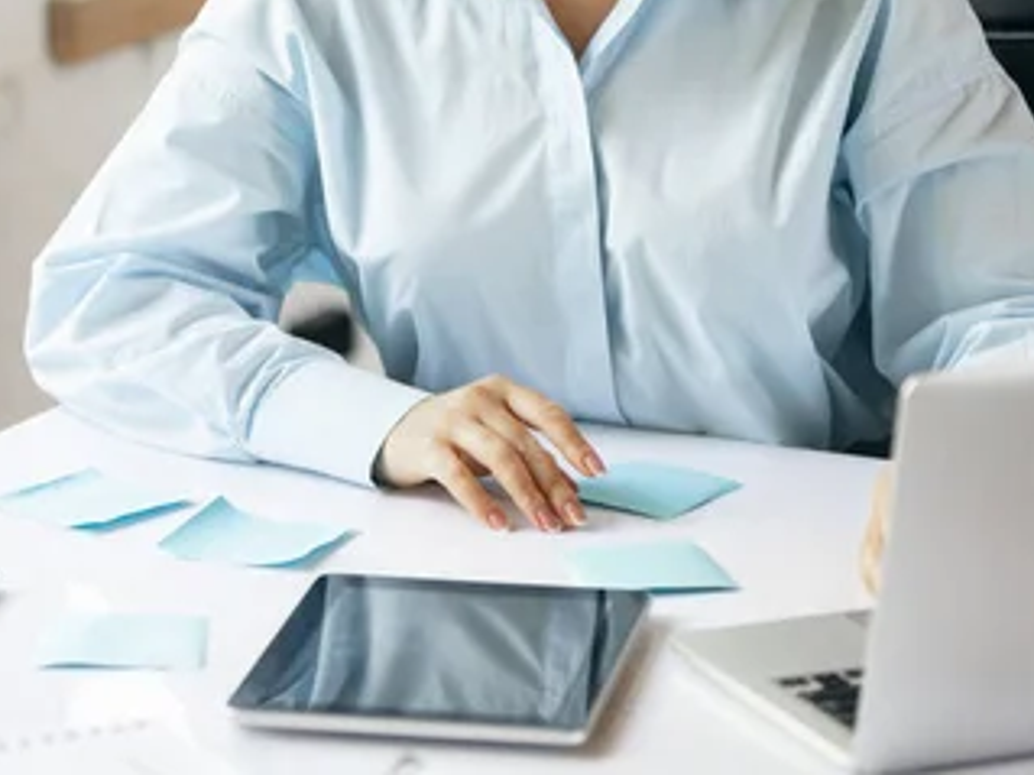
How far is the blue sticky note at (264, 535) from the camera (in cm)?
313.9
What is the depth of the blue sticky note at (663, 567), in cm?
306.6
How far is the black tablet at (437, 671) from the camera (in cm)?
283.9
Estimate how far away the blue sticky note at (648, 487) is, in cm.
325.3
